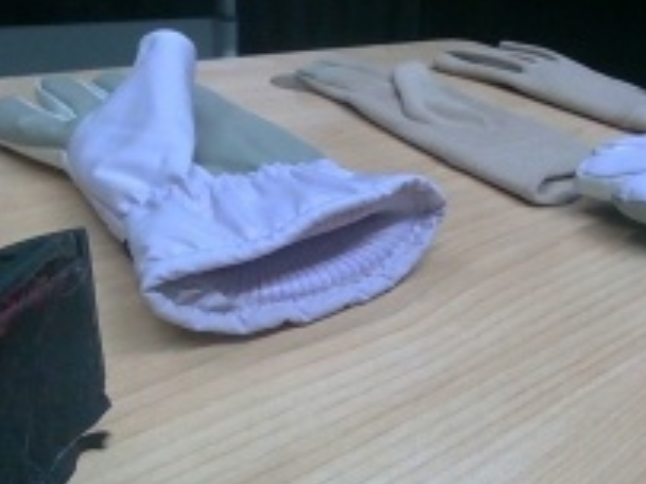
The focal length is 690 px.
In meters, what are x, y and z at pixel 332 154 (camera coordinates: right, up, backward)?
(0.006, 0.048, -0.380)

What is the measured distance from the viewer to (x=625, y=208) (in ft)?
0.966

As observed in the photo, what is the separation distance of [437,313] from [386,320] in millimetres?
20

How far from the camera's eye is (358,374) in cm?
21.3

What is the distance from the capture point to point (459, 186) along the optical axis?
1.150 feet

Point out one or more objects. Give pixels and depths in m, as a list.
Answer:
- lilac-cuffed grey work glove [221,214]: 0.243 m

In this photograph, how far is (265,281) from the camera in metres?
0.235

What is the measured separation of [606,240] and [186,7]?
1.684 m

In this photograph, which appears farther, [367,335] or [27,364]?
[367,335]

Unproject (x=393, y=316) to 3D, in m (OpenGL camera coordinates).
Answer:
(0.025, -0.026, -0.242)

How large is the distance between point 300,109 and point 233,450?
0.304 m

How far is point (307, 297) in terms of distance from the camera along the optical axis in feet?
0.780

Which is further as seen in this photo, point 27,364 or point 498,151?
point 498,151

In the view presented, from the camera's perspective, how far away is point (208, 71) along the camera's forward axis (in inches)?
20.74

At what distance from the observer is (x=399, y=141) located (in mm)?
408

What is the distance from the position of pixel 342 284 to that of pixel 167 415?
0.080m

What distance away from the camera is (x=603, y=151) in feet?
1.060
